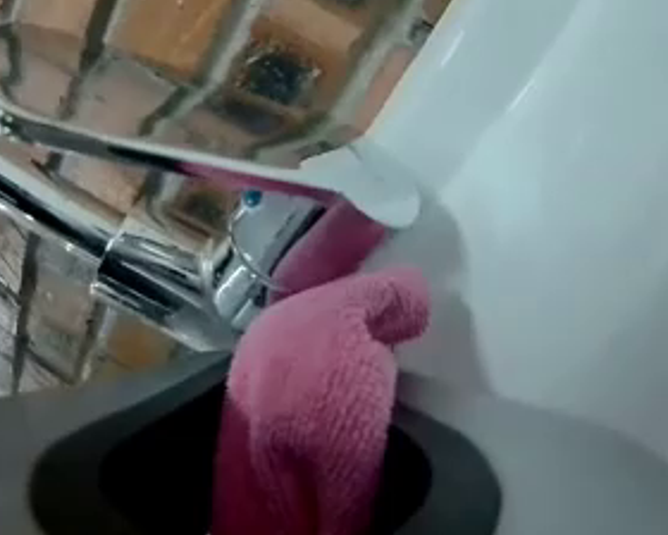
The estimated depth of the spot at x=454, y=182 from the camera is 140 mm.
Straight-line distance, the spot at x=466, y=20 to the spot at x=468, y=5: 7 mm.
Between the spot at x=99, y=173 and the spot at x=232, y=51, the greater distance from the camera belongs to the spot at x=99, y=173.
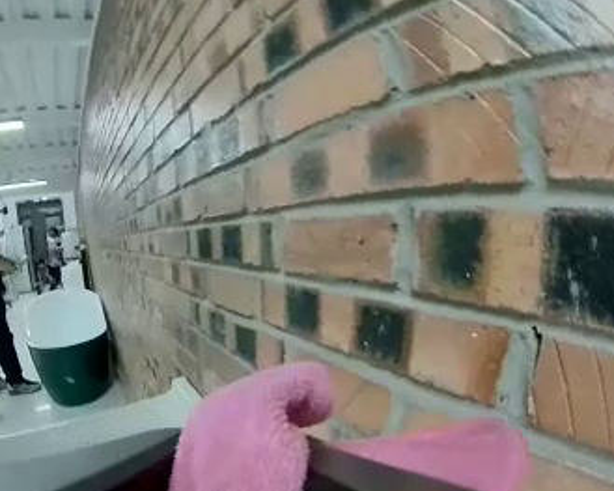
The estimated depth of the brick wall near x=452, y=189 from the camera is 165 mm.
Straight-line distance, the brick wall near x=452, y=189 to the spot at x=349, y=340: 128 mm.
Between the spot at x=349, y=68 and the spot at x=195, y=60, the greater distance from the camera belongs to the spot at x=195, y=60.
